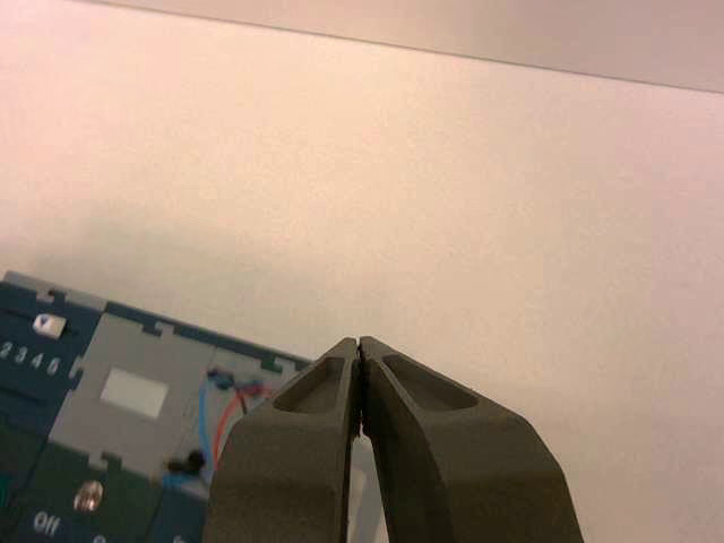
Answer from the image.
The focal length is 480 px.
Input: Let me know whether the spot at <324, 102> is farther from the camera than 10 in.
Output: Yep.
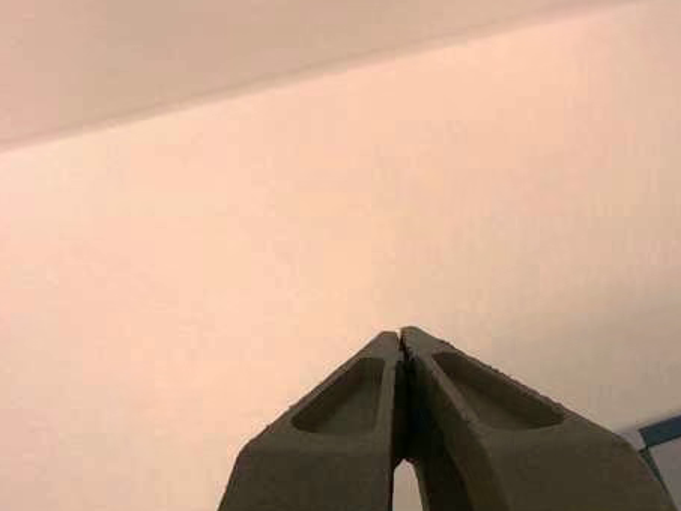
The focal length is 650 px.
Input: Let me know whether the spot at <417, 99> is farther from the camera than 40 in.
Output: Nope.
